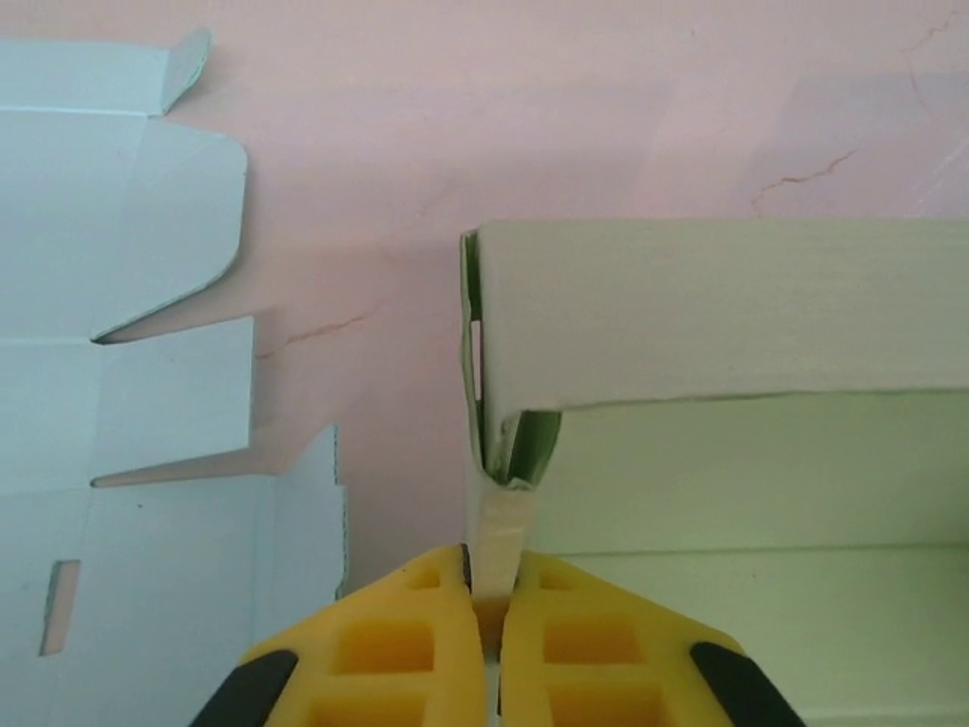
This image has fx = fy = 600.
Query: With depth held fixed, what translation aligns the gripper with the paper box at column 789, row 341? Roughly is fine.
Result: 0.03 m right and 0.04 m up in the end effector's frame.
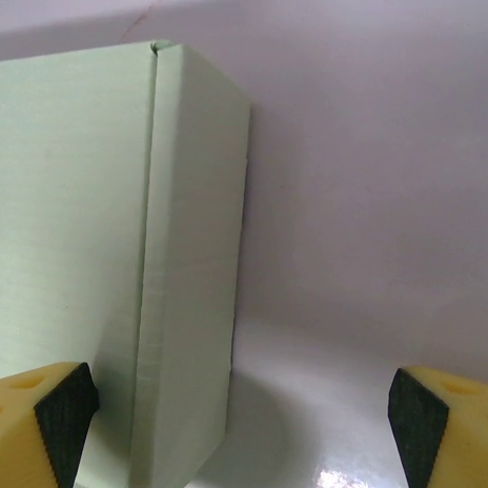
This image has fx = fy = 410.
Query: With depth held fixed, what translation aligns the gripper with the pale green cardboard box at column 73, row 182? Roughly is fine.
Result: 0.04 m left and 0.04 m up in the end effector's frame.
